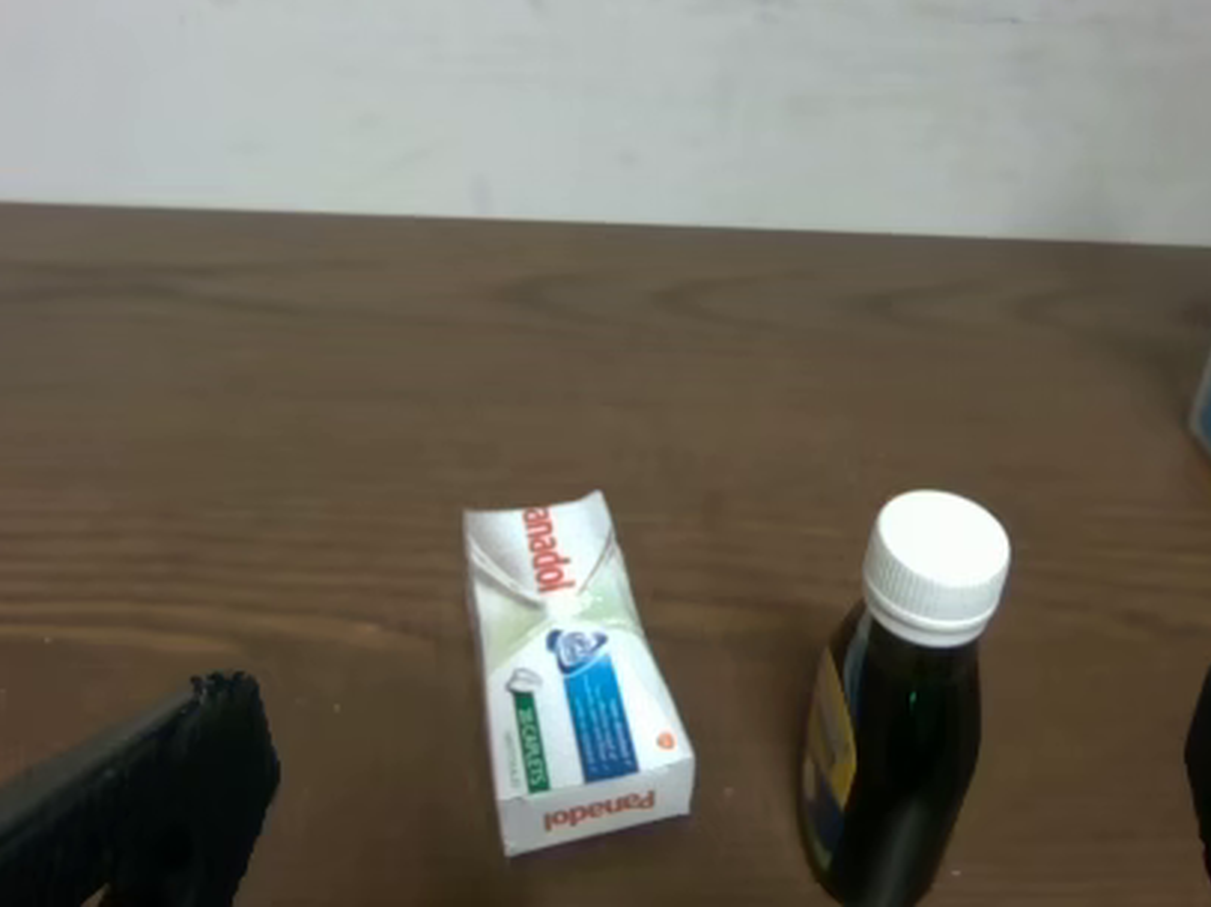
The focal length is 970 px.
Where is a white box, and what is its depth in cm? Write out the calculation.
Position in the image: (592, 756)
Edges: (485, 683), (650, 659)
Size in pixels = sqrt((650 - 485)^2 + (683 - 659)^2) = 167 px
Actual size ≈ 4.6 cm
Distance from the camera = focal length * actual size / size in pixels = 970 * 4.6 / 167 = 26.7 cm
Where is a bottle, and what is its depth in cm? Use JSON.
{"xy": [890, 753], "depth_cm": 22.0}
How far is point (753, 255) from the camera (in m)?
0.59
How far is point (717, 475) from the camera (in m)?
0.41
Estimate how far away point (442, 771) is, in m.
0.28
